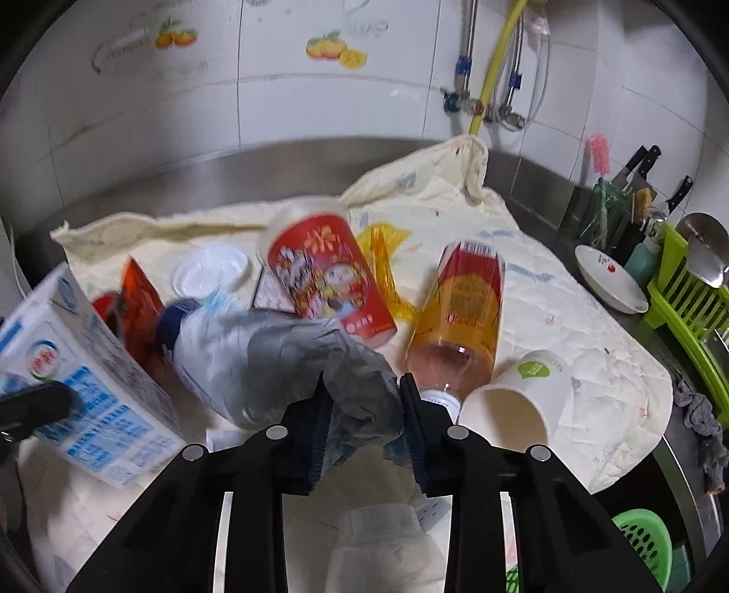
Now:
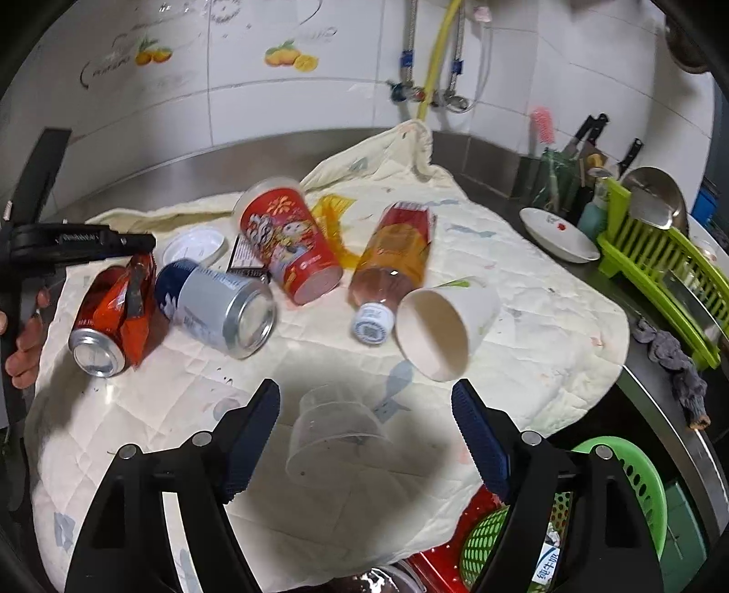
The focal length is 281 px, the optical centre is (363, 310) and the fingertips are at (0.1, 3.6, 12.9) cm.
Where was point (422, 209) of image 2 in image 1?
[491, 255]
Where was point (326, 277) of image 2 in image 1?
[377, 340]
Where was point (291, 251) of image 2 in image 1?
[335, 307]
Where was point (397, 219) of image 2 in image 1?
[465, 267]
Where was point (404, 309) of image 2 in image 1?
[473, 399]
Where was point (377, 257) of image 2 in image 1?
[446, 327]
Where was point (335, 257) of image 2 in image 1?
[389, 317]
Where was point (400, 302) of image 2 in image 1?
[470, 393]
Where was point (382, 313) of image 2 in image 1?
[447, 405]
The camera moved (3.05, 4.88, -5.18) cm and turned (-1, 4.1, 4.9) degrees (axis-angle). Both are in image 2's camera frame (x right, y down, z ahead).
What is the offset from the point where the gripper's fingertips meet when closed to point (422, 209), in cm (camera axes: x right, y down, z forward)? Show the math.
In image 1: (491, 255)
Lens distortion: too large to triangulate
Estimated depth ≈ 29.8 cm
Right of the camera ≈ 6.6 cm
Down from the camera ≈ -11.4 cm
Offset = (right, down, depth) - fingertips = (6.6, -11.4, 29.8) - (0.1, 3.6, 12.9) = (6.5, -15.0, 16.9) cm
Between the fingers? no
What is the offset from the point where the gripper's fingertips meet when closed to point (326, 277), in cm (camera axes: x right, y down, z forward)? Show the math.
In image 1: (377, 340)
Lens distortion: small
Without the rotation = (377, 340) rotated by (1, -4.1, -4.9) degrees = (359, 335)
Disparity in y = 335 - 277 = 58 px
Pixels from centre = 335 - 310 = 25 px
Depth = (focal length * move down - pixels from centre * move ahead) / disparity = (281 * 4.88 - 25 * (-5.18)) / 58 = (1371.28 - (-129.5)) / 58 = 1500.78 / 58 = 25.9 cm
Right of the camera = (x - centre x) * depth / focal length = (326 - 363) * 25.9 / 281 = -3.4 cm
Down from the camera = (y - centre y) * depth / focal length = (277 - 310) * 25.9 / 281 = -3.0 cm
Offset = (right, down, depth) - fingertips = (-3.4, -3.0, 25.9) - (0.1, 3.6, 12.9) = (-3.5, -6.6, 13.0) cm
Between the fingers? no
